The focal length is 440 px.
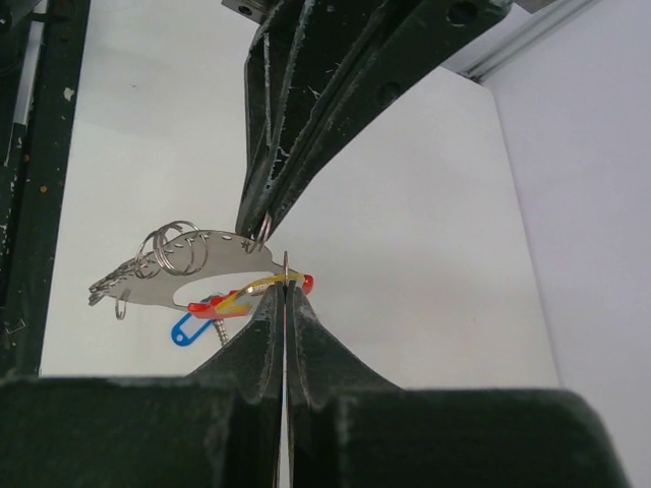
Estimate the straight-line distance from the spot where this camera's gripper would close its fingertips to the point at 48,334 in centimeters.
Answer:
27.5

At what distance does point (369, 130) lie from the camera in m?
0.625

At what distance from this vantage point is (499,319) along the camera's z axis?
26.11 inches

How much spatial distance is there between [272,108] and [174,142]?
0.305 meters

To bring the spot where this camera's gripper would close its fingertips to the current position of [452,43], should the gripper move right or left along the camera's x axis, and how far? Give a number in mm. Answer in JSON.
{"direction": "right", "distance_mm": 50}

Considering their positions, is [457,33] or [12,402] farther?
[457,33]

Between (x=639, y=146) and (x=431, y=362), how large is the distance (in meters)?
0.440

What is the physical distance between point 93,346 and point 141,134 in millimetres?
208

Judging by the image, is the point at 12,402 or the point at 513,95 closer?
the point at 12,402

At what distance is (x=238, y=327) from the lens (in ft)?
1.375

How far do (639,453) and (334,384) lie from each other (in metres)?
0.732

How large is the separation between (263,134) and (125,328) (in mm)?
257

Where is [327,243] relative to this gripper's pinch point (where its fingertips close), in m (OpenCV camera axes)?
(0.015, -0.018, 0.367)

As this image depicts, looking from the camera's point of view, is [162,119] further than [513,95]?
No

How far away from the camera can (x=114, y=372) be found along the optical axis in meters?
0.345

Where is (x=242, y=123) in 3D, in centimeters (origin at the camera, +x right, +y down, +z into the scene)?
(-9.6, -13.9, 49.8)

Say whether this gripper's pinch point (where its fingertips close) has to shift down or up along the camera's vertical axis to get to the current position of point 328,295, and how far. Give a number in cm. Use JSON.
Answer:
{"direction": "down", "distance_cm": 4.1}

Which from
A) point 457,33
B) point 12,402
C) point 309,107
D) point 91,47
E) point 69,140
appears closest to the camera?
point 12,402

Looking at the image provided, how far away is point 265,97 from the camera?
0.170 metres

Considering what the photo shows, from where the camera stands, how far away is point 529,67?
81.8 centimetres

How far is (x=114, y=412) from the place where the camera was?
1.20 inches

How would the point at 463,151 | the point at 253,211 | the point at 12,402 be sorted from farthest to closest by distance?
the point at 463,151, the point at 253,211, the point at 12,402

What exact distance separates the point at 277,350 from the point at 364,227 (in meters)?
0.476

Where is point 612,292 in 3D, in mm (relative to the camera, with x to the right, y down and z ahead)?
(413, 70, 665)

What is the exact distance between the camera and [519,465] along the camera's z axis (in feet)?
0.101

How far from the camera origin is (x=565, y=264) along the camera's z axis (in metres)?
0.725

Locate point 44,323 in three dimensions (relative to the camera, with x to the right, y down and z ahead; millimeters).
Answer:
(-224, 64, 329)
